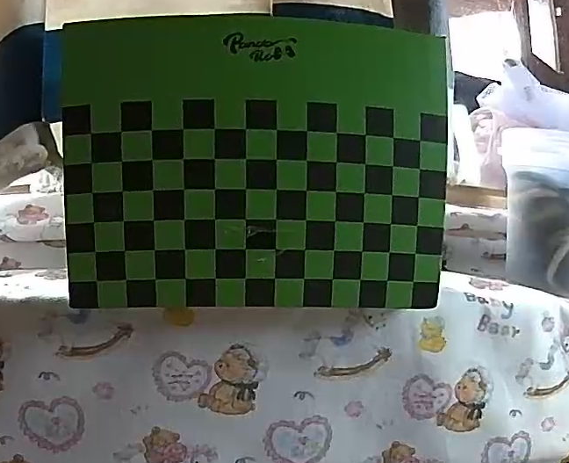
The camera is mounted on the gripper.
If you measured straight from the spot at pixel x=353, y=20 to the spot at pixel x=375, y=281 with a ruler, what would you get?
Approx. 20 centimeters.

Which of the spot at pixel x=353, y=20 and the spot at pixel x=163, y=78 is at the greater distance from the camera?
The spot at pixel x=353, y=20.

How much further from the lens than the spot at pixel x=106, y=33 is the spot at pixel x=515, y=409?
Approx. 7 centimeters.

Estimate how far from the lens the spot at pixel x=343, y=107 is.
Approx. 24 centimeters.

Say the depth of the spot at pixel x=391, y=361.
Approx. 27 centimeters.

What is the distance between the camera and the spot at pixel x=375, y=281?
Approx. 25 centimeters.

